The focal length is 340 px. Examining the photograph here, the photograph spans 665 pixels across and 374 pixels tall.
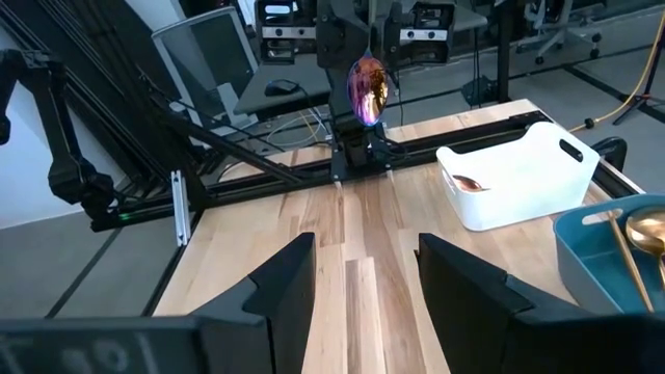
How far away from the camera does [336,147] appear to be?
0.76 m

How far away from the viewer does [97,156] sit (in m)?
2.71

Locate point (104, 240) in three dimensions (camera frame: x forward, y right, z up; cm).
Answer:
(233.7, -164.2, -37.8)

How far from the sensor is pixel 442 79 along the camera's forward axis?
3137 mm

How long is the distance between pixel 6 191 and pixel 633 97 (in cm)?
452.5

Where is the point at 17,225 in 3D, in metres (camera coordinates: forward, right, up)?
(2.853, -2.752, -0.338)

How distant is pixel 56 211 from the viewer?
2794 millimetres

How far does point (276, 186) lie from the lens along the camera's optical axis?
0.72m

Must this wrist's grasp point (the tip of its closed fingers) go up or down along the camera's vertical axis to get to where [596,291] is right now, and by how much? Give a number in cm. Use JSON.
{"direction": "down", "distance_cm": 8.2}

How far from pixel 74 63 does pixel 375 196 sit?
8.933ft

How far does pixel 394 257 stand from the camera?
1.669 feet

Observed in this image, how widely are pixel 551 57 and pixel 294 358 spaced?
359.5cm

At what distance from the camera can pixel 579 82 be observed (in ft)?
8.11

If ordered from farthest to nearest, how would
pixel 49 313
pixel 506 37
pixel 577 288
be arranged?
pixel 506 37
pixel 49 313
pixel 577 288

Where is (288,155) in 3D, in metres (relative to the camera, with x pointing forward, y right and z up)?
(0.851, -0.127, 0.079)

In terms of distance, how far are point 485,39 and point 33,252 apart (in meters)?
4.22

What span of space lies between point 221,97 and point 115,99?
47.65 inches

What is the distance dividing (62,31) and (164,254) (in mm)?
2603

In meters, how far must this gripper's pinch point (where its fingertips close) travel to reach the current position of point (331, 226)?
0.49

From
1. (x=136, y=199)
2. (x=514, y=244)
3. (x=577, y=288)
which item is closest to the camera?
(x=577, y=288)

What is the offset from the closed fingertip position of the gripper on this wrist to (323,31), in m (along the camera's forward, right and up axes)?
(0.186, -0.024, 0.154)

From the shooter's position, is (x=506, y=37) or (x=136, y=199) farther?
(x=506, y=37)

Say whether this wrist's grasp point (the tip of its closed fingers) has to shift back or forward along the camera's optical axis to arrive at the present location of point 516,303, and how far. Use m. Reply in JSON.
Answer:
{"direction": "back", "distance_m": 0.047}

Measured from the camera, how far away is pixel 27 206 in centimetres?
273.1

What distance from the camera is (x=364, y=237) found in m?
0.56

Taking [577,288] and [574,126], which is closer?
[577,288]
